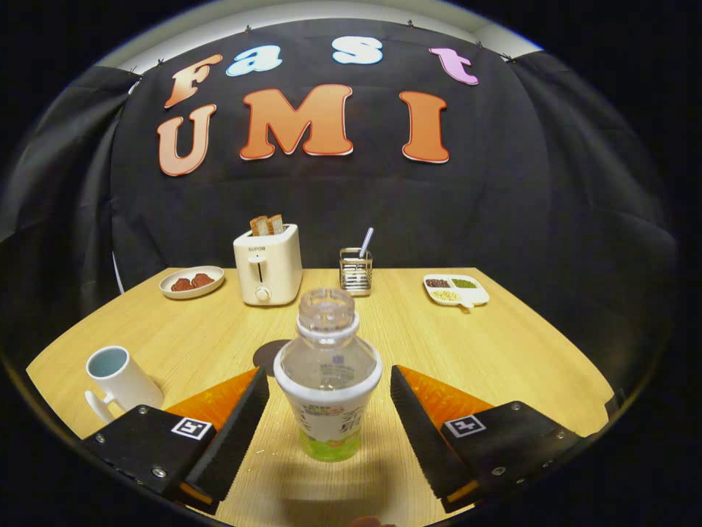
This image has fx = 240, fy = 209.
> how far the toaster at (267, 266) from the bottle at (327, 373)
A) 9 inches B) 15 inches
B
> how far pixel (444, 303) from the dark coaster at (268, 355)
A) 29 inches B) 14 inches
B
> how far the wooden table at (514, 345) from pixel (464, 187)
A) 8 inches B) 13 inches C) 5 inches D) 21 inches
D
> how far pixel (502, 309) from pixel (393, 143)
A) 23 inches B) 49 inches
A
> how far pixel (208, 337) from pixel (341, 170)
A) 12 inches B) 23 inches C) 43 inches D) 80 inches
B
> Compute the depth of the toaster at (267, 266) in camera coordinates.
A) 6 inches B) 10 inches C) 18 inches D) 31 inches
C
